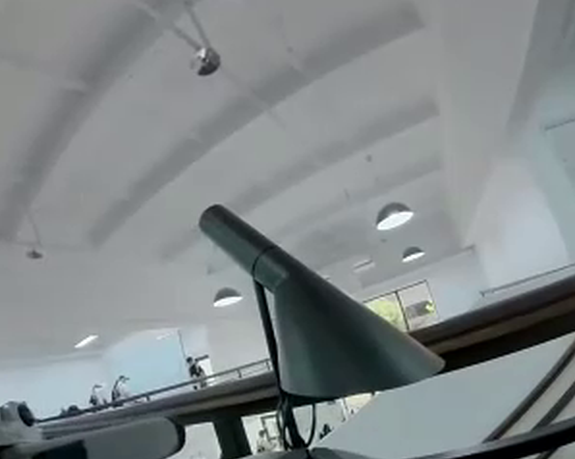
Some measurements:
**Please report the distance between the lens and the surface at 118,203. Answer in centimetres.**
It's roughly 425.9 centimetres from the lens.

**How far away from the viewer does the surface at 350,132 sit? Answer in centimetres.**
About 433.9 centimetres.

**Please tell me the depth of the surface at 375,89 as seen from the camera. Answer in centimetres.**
365.2 centimetres.

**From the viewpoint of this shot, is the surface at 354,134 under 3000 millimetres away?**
No.

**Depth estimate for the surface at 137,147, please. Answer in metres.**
That's 3.485 metres.

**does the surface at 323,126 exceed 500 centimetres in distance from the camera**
No.

